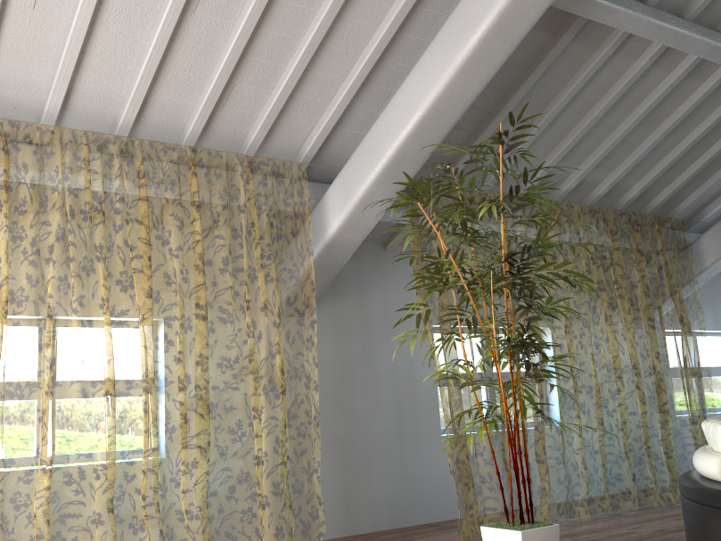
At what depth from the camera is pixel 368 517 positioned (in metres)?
6.14

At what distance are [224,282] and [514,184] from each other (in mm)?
5312

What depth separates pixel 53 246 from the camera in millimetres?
11055

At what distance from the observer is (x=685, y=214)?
8.03 metres

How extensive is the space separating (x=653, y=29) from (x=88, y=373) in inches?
336

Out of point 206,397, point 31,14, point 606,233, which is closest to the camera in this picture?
point 31,14

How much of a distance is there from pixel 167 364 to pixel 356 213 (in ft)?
20.5

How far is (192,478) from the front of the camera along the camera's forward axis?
998cm

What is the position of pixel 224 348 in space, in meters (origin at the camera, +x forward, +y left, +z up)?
(10.56, 1.83, -1.05)

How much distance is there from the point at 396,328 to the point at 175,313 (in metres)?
4.99

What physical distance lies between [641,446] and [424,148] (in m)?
7.33

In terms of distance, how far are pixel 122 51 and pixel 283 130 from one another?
49.1 inches

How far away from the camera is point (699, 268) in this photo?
310 inches

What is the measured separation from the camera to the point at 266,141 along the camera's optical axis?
5205 millimetres

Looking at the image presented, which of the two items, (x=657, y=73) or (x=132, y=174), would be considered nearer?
(x=657, y=73)

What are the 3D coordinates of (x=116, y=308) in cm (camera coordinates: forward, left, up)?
(1097, 342, -54)

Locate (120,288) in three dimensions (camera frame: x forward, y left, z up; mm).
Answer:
(10904, 3337, -248)

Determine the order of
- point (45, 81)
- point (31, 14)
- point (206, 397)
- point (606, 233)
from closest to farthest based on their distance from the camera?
point (31, 14), point (45, 81), point (606, 233), point (206, 397)

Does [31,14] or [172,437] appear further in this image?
[172,437]

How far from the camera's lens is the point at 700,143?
6.99 metres

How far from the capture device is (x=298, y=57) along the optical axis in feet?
15.2

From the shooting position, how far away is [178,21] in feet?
13.8
